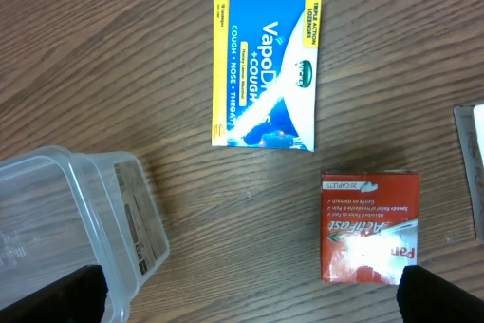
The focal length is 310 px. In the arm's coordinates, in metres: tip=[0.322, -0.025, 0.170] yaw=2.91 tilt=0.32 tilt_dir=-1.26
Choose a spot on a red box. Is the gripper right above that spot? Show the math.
Red box: pixel (369, 200)
Spot straight below the gripper: (283, 178)
Error right in the picture: about 0.066 m
Error up in the picture: about -0.008 m
Picture right, in the arm's axes = (cos(yaw), sin(yaw)) = (cos(2.91), sin(2.91)) = (-0.973, 0.230)
Picture up, in the arm's axes = (-sin(yaw), cos(yaw)) = (-0.230, -0.973)
Move = error right * picture right + error up * picture up = 0.066 * (-0.973, 0.230) + (-0.008) * (-0.230, -0.973) = (-0.062, 0.023) m
Goal = tip + move = (0.322, -0.025) + (-0.062, 0.023) = (0.260, -0.002) m
Distance to move = sqrt((-0.062)^2 + 0.023^2) = 0.066 m
Lined up (within 0.02 m)? 0.066 >= 0.02, so no
